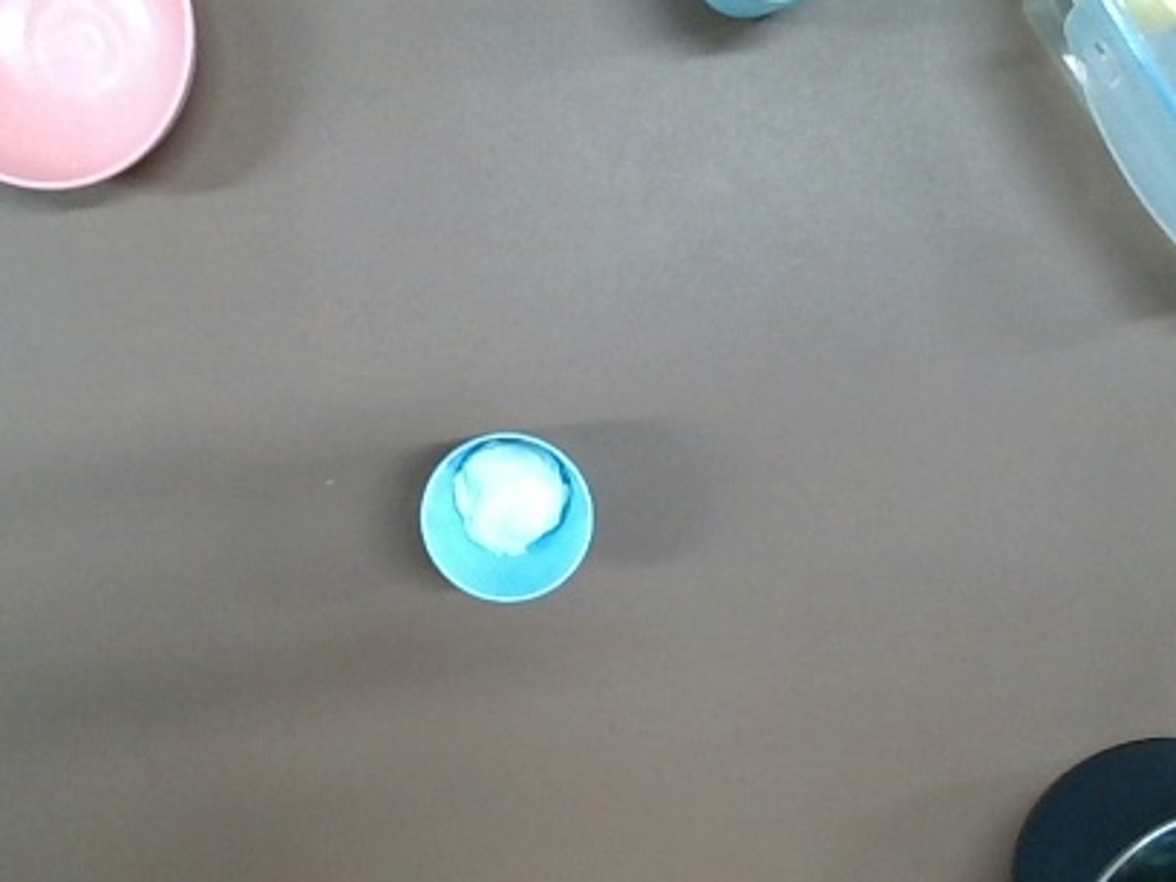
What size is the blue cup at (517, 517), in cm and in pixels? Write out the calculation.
Physical size ≈ 8.4 cm
Endpoints: (422, 517), (592, 517)
Size in the image = 592 − 422 = 170 px
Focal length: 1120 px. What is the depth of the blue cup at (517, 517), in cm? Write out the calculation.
Depth = focal length × physical size / size in the image = 1120 × 8.4 / 170 = 55.3 cm
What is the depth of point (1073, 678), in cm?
60.4
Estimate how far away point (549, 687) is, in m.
0.605
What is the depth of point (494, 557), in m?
0.563
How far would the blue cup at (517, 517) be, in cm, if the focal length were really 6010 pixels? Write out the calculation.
Depth = focal length × physical size / size in the image = 6010 × 8.4 / 170 = 297.0 cm
